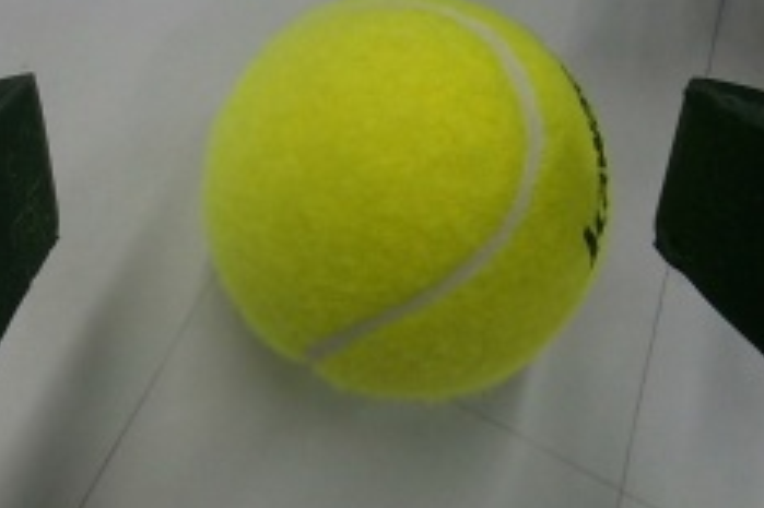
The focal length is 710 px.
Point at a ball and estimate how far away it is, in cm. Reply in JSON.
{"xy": [404, 188], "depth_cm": 9.0}
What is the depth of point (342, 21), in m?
0.105
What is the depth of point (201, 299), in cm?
13.9
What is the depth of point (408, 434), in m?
0.137
